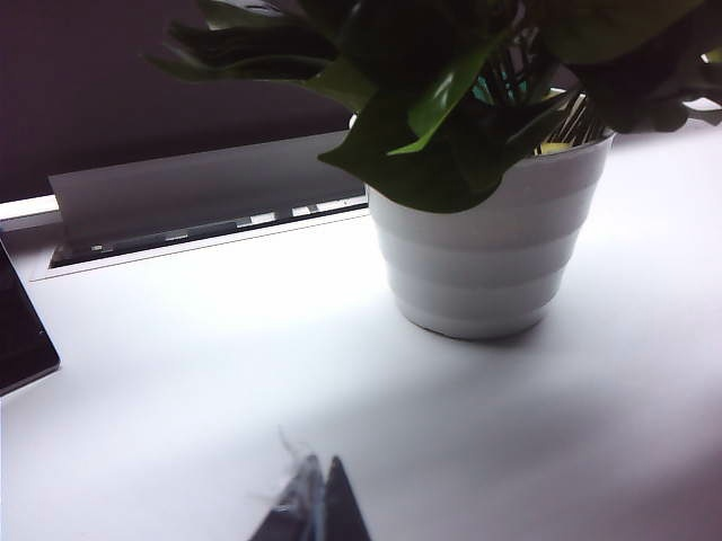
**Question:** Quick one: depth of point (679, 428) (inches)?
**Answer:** About 10.4 inches.

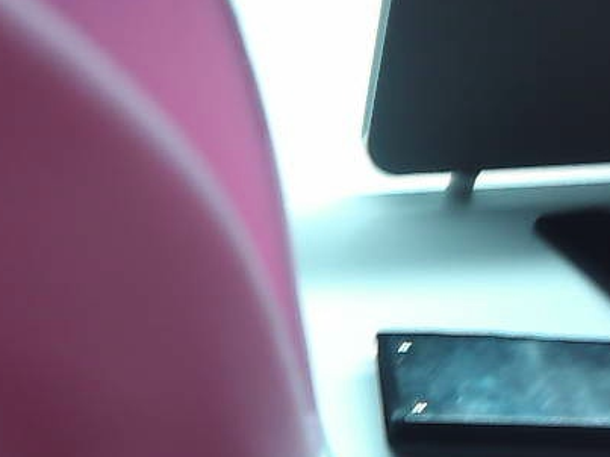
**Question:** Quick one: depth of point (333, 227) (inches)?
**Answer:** About 22.8 inches.

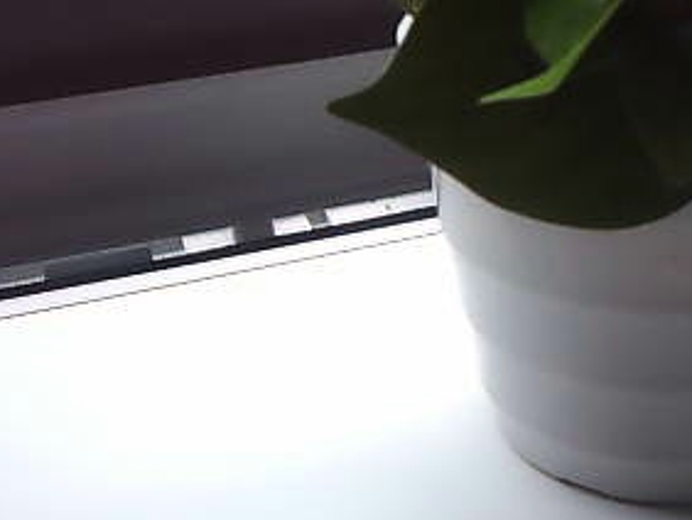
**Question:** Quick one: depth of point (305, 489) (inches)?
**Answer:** About 13.9 inches.

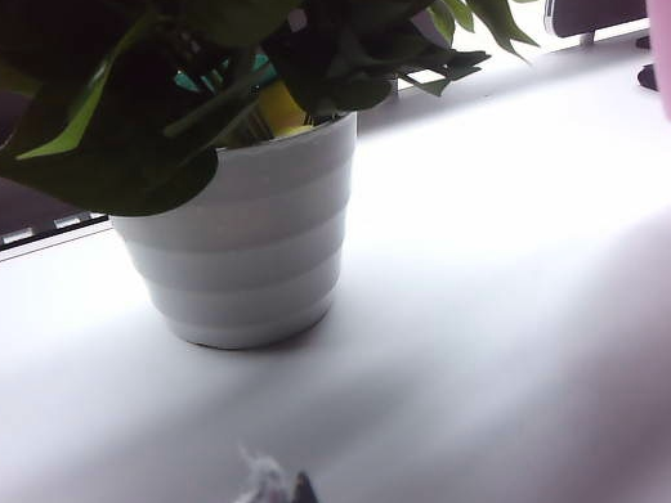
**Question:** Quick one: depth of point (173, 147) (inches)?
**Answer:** About 7.3 inches.

